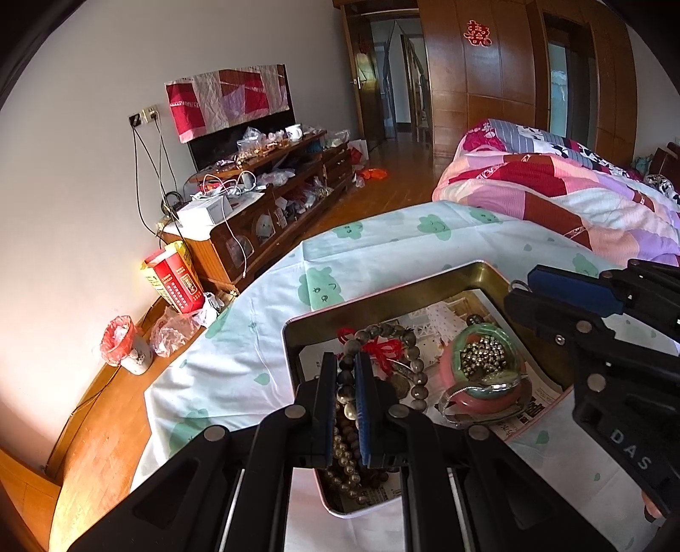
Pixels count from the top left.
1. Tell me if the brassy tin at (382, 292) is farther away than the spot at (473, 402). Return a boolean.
true
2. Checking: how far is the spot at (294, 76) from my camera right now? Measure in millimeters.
1535 millimeters
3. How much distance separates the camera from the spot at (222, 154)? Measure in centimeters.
120.4 centimeters
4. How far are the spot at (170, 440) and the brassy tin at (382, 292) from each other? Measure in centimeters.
22.3 centimeters
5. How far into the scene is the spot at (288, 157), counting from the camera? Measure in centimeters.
150.6 centimeters
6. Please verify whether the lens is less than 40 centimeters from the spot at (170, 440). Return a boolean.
true
